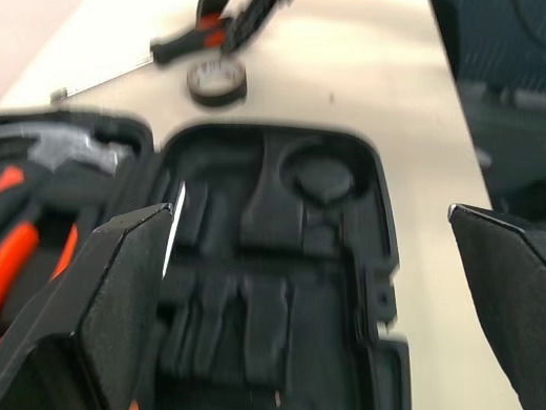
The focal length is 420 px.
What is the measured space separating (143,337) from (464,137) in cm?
29.5

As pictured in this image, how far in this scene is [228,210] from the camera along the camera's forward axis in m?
0.243

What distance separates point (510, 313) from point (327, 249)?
152 mm

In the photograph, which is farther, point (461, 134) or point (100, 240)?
point (461, 134)

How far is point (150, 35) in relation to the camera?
15.43 inches

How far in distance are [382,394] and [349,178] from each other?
12.8 cm

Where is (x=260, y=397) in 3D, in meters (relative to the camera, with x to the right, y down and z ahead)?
(-0.005, 0.086, 0.185)

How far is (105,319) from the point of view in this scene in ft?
0.216

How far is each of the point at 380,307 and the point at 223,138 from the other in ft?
0.492

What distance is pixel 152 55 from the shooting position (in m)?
0.361

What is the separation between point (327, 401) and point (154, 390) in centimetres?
7.6

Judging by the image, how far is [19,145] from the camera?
27.5cm

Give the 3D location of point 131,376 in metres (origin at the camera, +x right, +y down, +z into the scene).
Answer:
(-0.025, 0.031, 0.075)

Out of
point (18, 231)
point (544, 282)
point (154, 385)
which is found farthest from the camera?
point (18, 231)

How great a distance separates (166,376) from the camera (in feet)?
0.606

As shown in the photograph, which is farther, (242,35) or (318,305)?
(242,35)

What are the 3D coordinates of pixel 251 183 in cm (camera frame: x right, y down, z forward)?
(-1.3, -1.3, 25.9)

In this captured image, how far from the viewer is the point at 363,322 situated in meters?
0.191

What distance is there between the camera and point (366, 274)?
0.663 ft

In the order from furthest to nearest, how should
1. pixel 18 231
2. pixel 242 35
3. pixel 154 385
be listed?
pixel 242 35 > pixel 18 231 > pixel 154 385

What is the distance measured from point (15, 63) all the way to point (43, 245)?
0.227 metres

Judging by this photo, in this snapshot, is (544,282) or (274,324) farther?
(274,324)

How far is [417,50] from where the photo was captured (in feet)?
1.262
